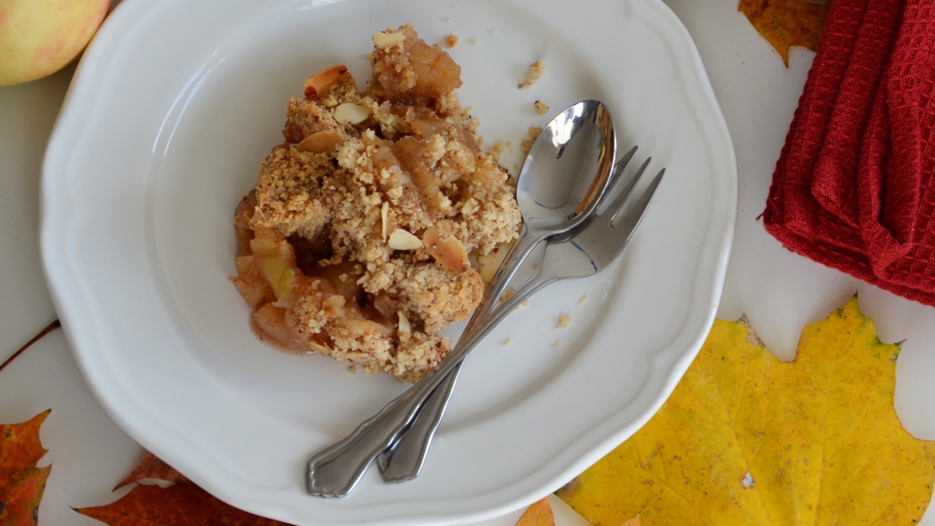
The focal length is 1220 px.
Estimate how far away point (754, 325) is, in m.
0.397
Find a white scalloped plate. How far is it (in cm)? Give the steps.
Location: (229, 112)
Opposite edges: (43, 244), (728, 145)
Span in the image = sqrt((728 - 43)^2 + (244 - 145)^2) = 692 px
True span: about 21.6 cm
Depth = focal length * true span / span in the image = 1220 * 21.6 / 692 = 38.1 cm
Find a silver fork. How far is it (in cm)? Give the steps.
Location: (403, 407)
Opposite edges: (310, 492), (664, 171)
Span in the image = sqrt((664 - 310)^2 + (492 - 171)^2) = 478 px
True span: about 14.3 cm
Depth = focal length * true span / span in the image = 1220 * 14.3 / 478 = 36.5 cm
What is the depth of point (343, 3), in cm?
39.9
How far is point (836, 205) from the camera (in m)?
0.376
